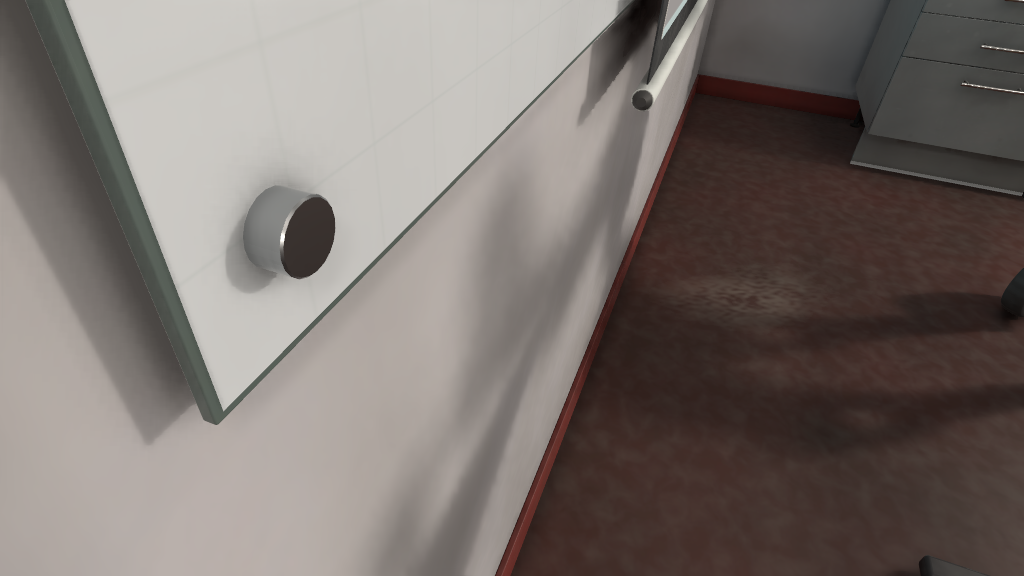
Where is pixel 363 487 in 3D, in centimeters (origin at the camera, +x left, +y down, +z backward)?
(8.8, 11.9, -35.1)

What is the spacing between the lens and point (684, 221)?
1955mm

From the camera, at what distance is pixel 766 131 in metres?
2.591

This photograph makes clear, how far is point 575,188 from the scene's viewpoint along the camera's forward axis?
0.727 m

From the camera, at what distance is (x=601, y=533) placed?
3.530ft

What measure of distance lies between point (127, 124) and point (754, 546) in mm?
1190

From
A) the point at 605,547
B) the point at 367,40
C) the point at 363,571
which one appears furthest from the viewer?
the point at 605,547

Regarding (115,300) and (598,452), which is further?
(598,452)

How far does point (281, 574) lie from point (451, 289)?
0.641ft

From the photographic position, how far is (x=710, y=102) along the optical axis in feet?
9.308

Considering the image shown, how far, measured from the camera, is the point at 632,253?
1.738 m

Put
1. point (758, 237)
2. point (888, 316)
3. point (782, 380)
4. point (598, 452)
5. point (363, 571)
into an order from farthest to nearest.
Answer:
point (758, 237) → point (888, 316) → point (782, 380) → point (598, 452) → point (363, 571)

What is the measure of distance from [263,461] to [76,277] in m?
0.124

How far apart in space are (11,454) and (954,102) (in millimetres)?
2654

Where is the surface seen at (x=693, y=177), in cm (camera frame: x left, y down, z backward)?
(-68.0, -41.4, -220.9)

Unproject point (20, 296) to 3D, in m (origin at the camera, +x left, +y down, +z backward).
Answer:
(0.114, 0.002, -0.136)

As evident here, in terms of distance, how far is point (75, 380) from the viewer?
6.10 inches

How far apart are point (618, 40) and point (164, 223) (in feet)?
2.299

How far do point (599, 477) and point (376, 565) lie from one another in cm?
82.8

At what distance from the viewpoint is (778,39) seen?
2680mm

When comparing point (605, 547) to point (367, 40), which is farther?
point (605, 547)

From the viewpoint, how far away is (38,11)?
0.365 feet

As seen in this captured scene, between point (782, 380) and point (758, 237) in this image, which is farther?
point (758, 237)
